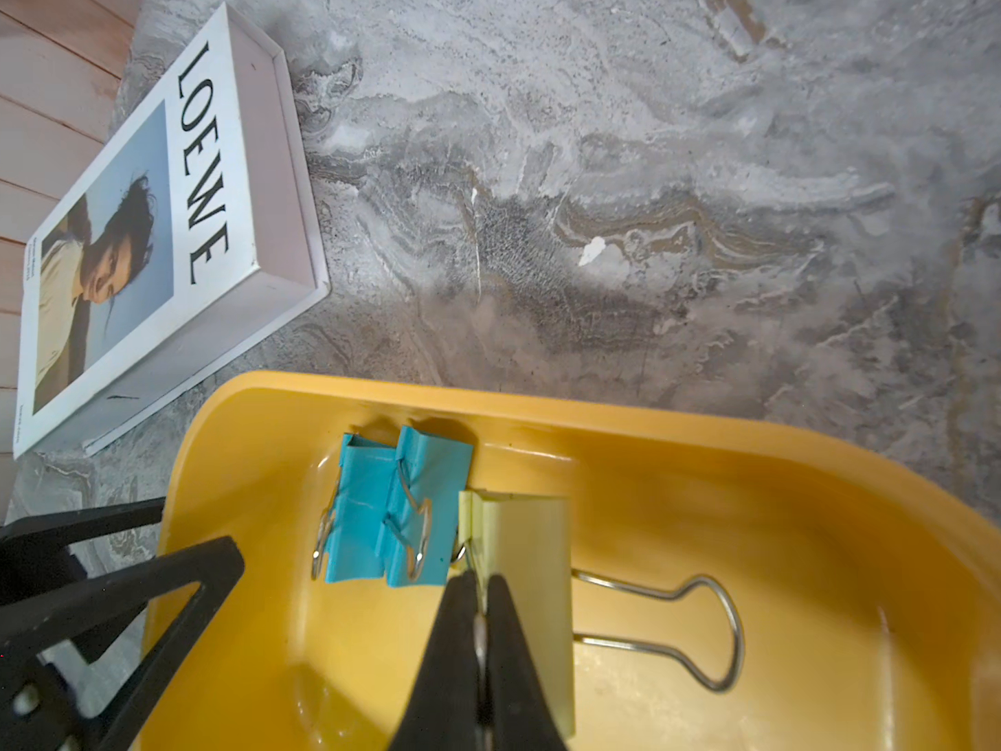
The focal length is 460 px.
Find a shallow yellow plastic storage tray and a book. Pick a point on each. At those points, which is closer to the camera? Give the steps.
Shallow yellow plastic storage tray: pixel (920, 644), depth ~ 11.1 cm
Book: pixel (174, 258), depth ~ 25.2 cm
Depths: 11.1 < 25.2
Closer to the camera: shallow yellow plastic storage tray
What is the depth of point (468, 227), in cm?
20.8
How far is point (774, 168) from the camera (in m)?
0.151
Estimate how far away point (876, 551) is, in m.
0.117
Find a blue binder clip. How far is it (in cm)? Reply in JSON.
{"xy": [389, 515], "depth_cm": 17.9}
